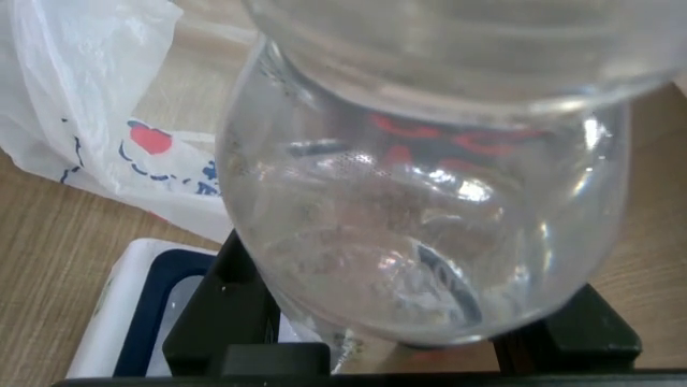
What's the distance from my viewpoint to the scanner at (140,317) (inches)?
roughly 6.1 inches
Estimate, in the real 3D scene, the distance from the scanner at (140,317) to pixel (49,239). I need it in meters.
roughly 0.093 meters
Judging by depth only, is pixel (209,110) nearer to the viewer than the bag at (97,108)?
nope
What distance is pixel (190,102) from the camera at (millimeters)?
roughly 297 millimeters
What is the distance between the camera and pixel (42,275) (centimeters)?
roughly 18.8 centimeters
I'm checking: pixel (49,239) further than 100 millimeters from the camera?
yep
